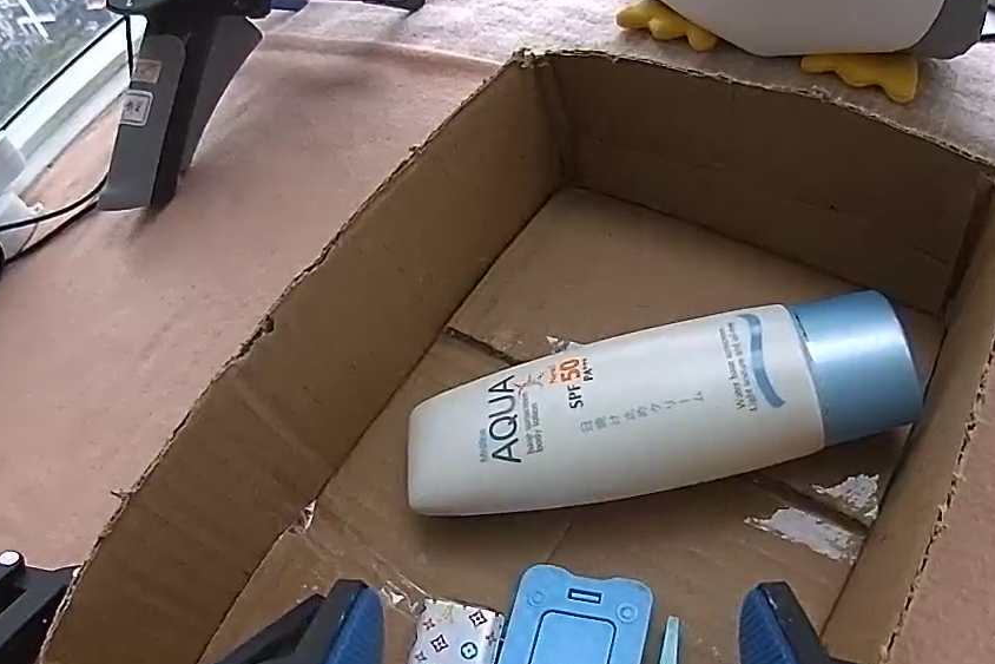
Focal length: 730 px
Relative to the white lotion tube, is steering to the right a move toward or away from it?
=> Toward.
Which half of the photo could be discarded by mistake without losing the white lotion tube, left or right?
=> Left.
